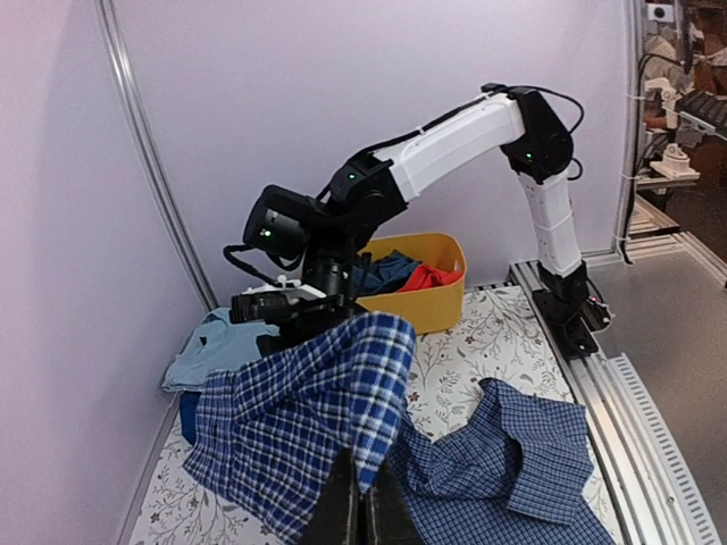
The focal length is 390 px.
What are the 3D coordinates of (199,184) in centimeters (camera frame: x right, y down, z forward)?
(-34.4, -17.8, 76.9)

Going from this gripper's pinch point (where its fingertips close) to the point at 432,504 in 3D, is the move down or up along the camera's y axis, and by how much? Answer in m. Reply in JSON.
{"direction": "down", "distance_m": 0.260}

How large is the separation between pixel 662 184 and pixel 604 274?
66.5 centimetres

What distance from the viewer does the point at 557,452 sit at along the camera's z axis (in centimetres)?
41.2

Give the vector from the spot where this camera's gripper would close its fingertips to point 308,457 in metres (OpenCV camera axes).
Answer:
(-0.016, 0.007, 0.015)

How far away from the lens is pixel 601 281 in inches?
29.28

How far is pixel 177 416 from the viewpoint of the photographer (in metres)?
0.65

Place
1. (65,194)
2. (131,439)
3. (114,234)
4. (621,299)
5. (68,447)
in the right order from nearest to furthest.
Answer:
(68,447) < (65,194) < (131,439) < (114,234) < (621,299)

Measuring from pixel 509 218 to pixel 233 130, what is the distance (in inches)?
24.26

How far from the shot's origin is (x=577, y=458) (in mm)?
405

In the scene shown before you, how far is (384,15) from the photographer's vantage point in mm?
588

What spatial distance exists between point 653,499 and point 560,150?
48.4cm

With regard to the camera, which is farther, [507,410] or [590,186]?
[590,186]

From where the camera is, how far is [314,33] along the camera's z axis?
1.997 feet

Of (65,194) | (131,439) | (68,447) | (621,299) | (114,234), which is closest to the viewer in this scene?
(68,447)

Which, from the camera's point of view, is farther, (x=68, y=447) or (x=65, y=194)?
(x=65, y=194)

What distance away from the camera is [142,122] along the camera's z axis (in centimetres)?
67.9

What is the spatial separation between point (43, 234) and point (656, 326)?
1062 millimetres

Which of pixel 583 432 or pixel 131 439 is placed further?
pixel 131 439

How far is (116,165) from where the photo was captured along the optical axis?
0.62 m

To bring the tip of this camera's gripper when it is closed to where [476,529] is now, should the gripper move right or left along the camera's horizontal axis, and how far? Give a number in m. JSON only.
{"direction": "right", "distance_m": 0.146}

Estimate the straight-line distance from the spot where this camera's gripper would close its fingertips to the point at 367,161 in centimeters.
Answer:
37.6

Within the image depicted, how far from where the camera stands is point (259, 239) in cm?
38.8

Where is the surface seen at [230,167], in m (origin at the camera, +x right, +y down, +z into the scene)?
(-0.268, -0.206, 0.749)

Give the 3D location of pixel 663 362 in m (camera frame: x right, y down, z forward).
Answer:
(0.535, 0.168, 0.523)

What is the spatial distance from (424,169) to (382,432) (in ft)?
1.18

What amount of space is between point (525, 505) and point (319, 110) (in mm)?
716
